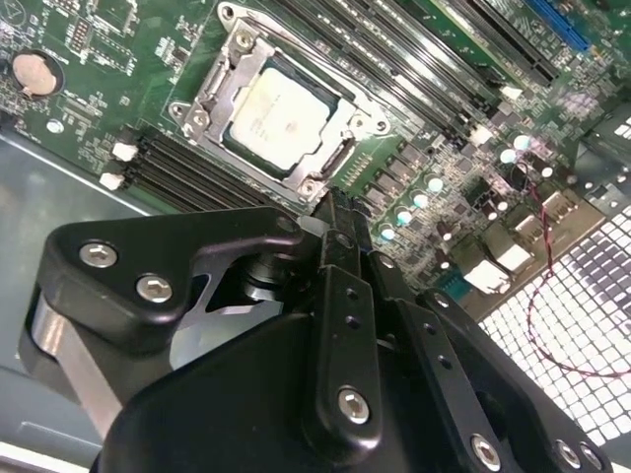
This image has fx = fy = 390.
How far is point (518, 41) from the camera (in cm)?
18.0
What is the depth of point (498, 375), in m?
0.10
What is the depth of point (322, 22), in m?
0.18
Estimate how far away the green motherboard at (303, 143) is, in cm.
21.8
